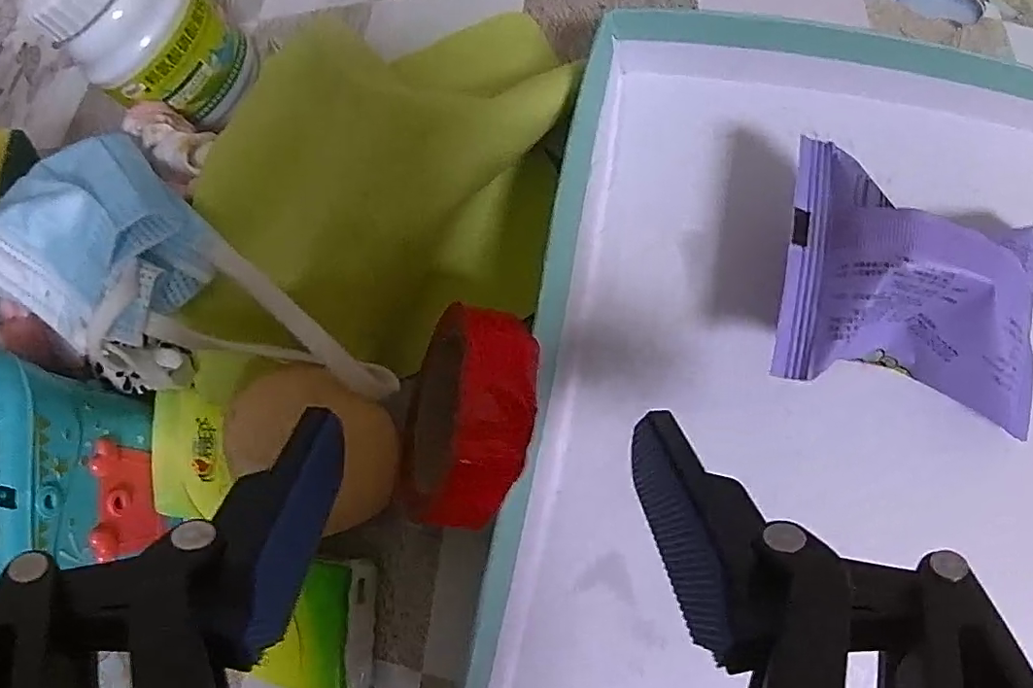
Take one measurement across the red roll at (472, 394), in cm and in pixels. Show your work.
Actual size ~ 5.2 cm
Edges: (446, 527), (490, 310)
Apparent size = sqrt((490 - 446)**2 + (527 - 310)**2) = 221 px
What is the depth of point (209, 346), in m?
0.148
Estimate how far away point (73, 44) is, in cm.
17.0
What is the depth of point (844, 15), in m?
0.175
